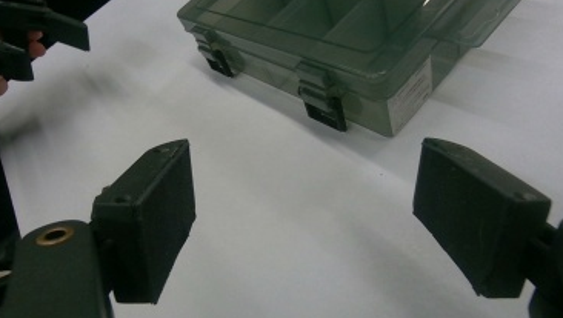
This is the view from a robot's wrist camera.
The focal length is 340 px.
Q: Compute the depth of pixel 262,312 in camera coordinates. A rough figure will do.
A: 151 millimetres
Q: How do pixel 293,148 and pixel 162,53 compare, which is closer to the camera?
A: pixel 293,148
Q: Work out how far pixel 282,49 is from pixel 293,148. A rough figure will do.
A: 56 millimetres
Q: What's the depth to pixel 288,45? A rough figure will do.
A: 184 millimetres
Q: Give me the range from the camera to pixel 263,33. A rough figure will do.
A: 202 millimetres
Q: What's the camera's distance to pixel 282,49? A rough figure will do.
A: 184 millimetres
Q: How far are pixel 262,312 and pixel 162,53 from each other? A rough figure will do.
A: 285 millimetres
Q: Can you tell how far pixel 166,217 is from the camera? A rough figure will do.
A: 81 millimetres
